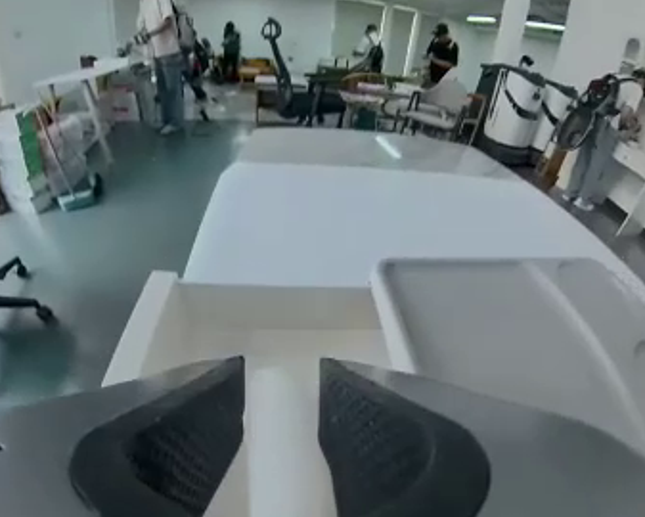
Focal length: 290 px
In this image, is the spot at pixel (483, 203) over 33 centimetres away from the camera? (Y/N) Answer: Y
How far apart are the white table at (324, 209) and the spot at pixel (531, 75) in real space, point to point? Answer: Estimated: 338.1 centimetres.
